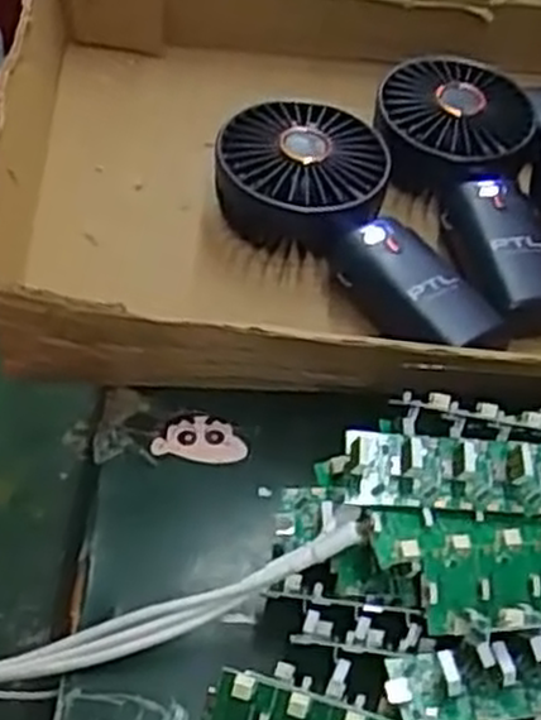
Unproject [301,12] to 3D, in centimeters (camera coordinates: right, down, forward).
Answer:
(2.0, -21.1, 60.5)

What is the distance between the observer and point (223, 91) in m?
0.604

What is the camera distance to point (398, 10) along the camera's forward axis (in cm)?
59.6

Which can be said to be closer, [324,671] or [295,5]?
[324,671]

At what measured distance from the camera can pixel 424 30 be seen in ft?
1.988

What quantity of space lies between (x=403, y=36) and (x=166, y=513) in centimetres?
36.2

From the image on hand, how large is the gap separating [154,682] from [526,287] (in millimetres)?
253

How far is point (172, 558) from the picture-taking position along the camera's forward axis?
378 mm

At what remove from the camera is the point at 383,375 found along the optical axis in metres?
0.422

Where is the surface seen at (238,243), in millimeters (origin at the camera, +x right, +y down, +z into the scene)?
(-16, -60, 507)

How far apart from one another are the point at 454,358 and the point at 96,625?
180 mm

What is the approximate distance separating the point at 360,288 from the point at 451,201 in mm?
80

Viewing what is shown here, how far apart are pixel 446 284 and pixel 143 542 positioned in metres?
0.184

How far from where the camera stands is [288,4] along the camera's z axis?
60.2 centimetres

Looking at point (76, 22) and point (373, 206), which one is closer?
point (373, 206)

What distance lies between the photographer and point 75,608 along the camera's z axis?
367 millimetres

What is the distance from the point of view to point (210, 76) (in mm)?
608

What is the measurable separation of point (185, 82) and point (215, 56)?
0.026 m

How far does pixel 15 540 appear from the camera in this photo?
1.212m

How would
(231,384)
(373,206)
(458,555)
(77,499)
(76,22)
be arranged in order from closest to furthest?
1. (458,555)
2. (231,384)
3. (373,206)
4. (76,22)
5. (77,499)

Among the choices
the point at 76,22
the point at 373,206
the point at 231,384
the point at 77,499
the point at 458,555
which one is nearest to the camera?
the point at 458,555

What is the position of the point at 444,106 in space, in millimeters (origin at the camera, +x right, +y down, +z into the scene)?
(94, -136, 526)

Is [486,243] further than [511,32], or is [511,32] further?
[511,32]
